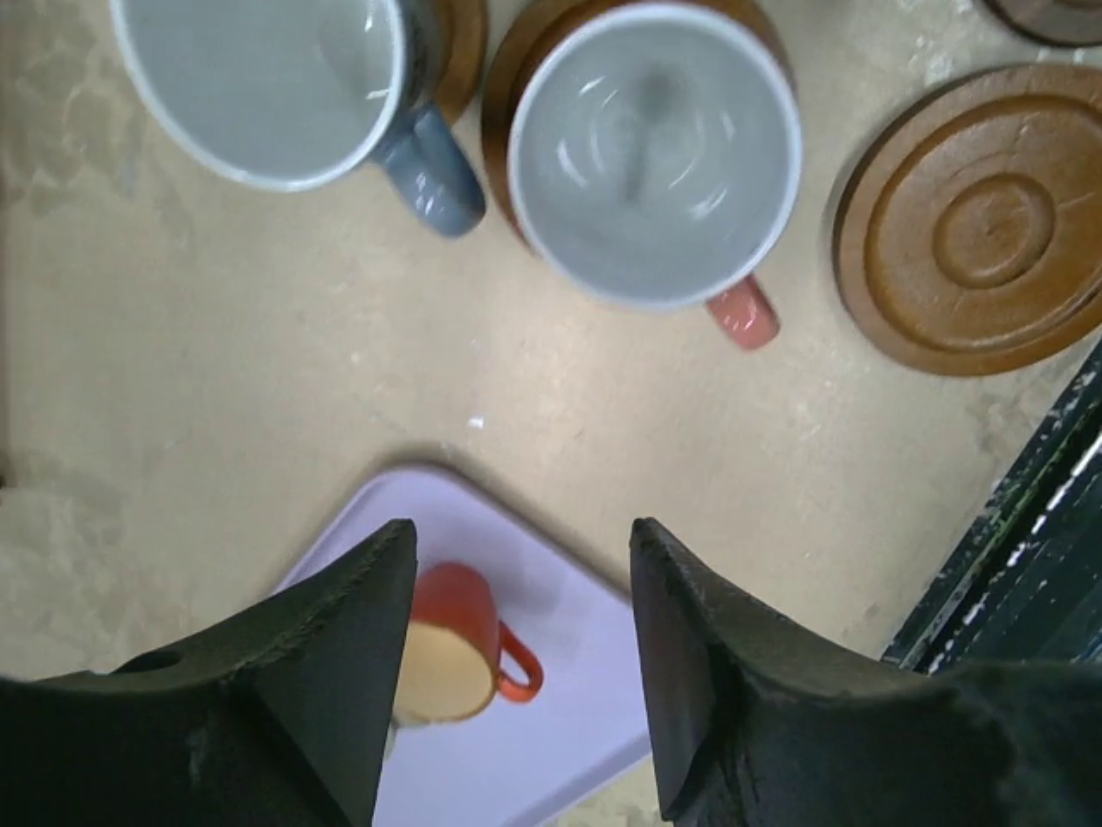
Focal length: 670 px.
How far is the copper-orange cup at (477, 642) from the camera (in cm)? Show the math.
Real size: about 6.3 cm
Opposite edges: (463, 719), (488, 583)
Size in the image = sqrt((488 - 463)^2 + (719 - 583)^2) = 138 px
Distance = focal length * real size / size in the image = 670 * 6.3 / 138 = 30.6 cm
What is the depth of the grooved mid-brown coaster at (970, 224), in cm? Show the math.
Real size: about 10.5 cm
Opposite edges: (968, 80), (968, 374)
Size in the image = 374 - 80 = 294 px
Distance = focal length * real size / size in the image = 670 * 10.5 / 294 = 23.9 cm
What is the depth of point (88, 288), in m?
0.293
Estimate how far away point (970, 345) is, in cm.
25.5
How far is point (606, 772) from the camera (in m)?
0.401
